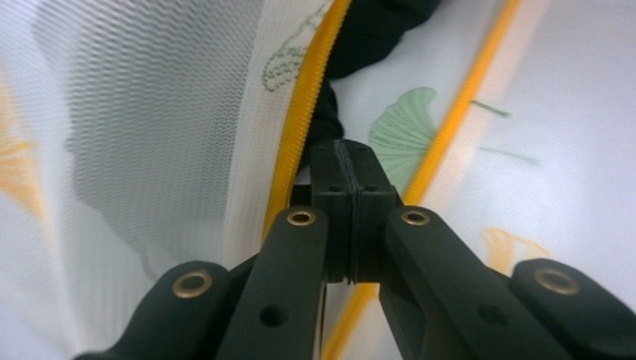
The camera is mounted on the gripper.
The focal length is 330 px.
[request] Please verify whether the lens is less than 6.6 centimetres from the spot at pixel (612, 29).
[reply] No
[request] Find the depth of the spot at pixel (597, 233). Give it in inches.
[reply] 4.2 inches or so.
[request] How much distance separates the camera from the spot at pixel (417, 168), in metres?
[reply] Approximately 0.126 metres.
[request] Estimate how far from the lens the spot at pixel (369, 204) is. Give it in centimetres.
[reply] Around 8.1 centimetres.
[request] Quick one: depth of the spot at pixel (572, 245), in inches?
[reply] I'd estimate 4.2 inches.
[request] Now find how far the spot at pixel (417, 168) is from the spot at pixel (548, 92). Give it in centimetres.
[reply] That's roughly 6.1 centimetres.
